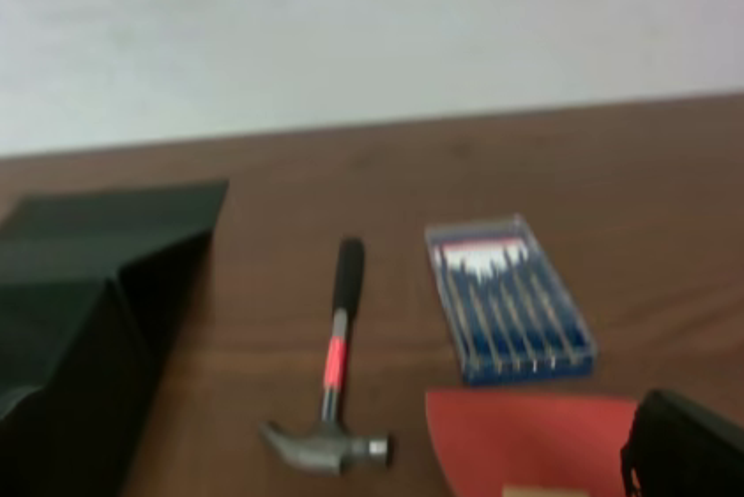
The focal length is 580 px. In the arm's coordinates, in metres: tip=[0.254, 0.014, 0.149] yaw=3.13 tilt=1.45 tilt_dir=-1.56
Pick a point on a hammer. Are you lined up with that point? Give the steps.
Hammer: pixel (322, 451)
Going straight down, the gripper lands: below the picture
Error right in the picture ≈ -0.021 m
Error up in the picture ≈ 0.109 m
Picture right, in the arm's axes = (cos(yaw), sin(yaw)) = (cos(3.13), sin(3.13)) = (-1.000, 0.012)
Picture up, in the arm's axes = (-sin(yaw), cos(yaw)) = (-0.012, -1.000)
Move = error right × picture right + error up × picture up = -0.021 × (-1.000, 0.012) + 0.109 × (-0.012, -1.000) = (0.020, -0.109) m
Target = tip + move = (0.254, 0.014) + (0.020, -0.109) = (0.274, -0.095) m
Distance to move = √(0.020² + (-0.109)²) = 0.111 m
Lined up (within 0.02 m)? 0.111 ≥ 0.02, so no
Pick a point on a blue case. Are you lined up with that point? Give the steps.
Blue case: pixel (518, 329)
Going straight down, the gripper lands: below the picture
Error right in the picture ≈ 0.087 m
Error up in the picture ≈ 0.181 m
Picture right, in the arm's axes = (cos(yaw), sin(yaw)) = (cos(3.13), sin(3.13)) = (-1.000, 0.012)
Picture up, in the arm's axes = (-sin(yaw), cos(yaw)) = (-0.012, -1.000)
Move = error right × picture right + error up × picture up = 0.087 × (-1.000, 0.012) + 0.181 × (-0.012, -1.000) = (-0.089, -0.180) m
Target = tip + move = (0.254, 0.014) + (-0.089, -0.180) = (0.165, -0.166) m
Distance to move = √((-0.089)² + (-0.180)²) = 0.201 m
Lined up (within 0.02 m)? 0.201 ≥ 0.02, so no
